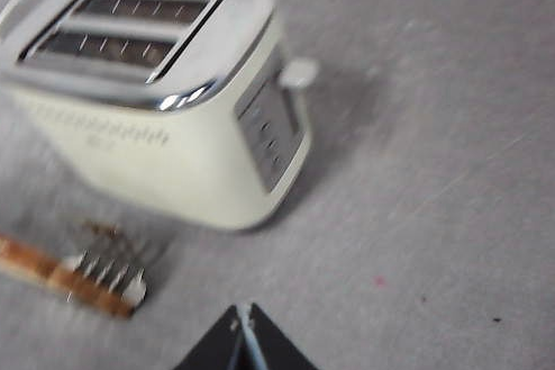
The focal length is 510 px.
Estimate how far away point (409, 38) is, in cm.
57.8
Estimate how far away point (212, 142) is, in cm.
37.6
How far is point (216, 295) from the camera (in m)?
0.459
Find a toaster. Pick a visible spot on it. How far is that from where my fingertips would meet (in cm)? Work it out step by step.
Where the fingertips would meet: at (247, 341), depth ~ 12.3 cm
Toaster: at (158, 80), depth ~ 35.9 cm
Ahead = object depth - fingertip depth = 35.9 - 12.3 = 23.6 cm
Right of the fingertips ~ -6.1 cm
Down from the fingertips ~ -12.8 cm
Distance = sqrt(ahead**2 + right**2 + down**2) = sqrt(23.6**2 + (-6.1)**2 + (-12.8)**2) = 27.5 cm
